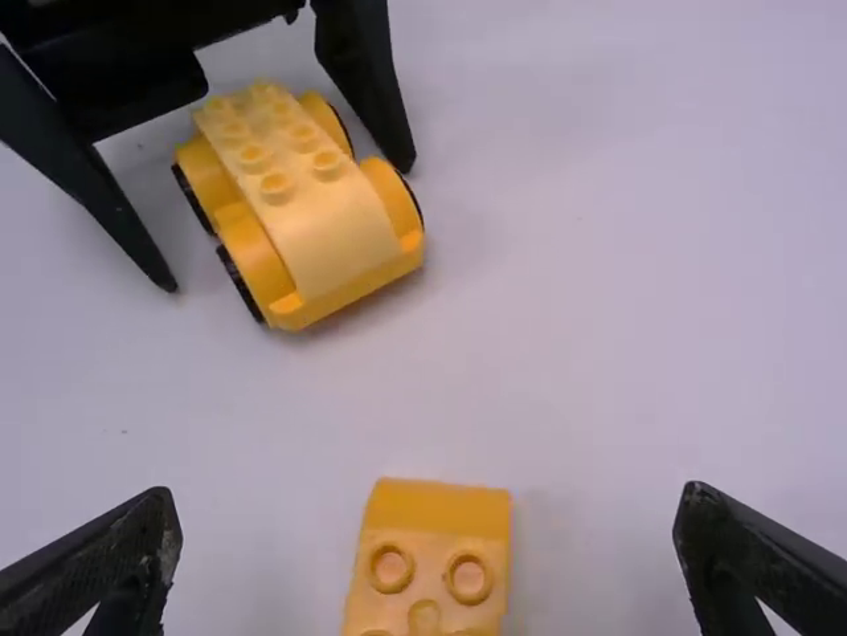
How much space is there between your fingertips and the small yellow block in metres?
Distance is 0.017 m.

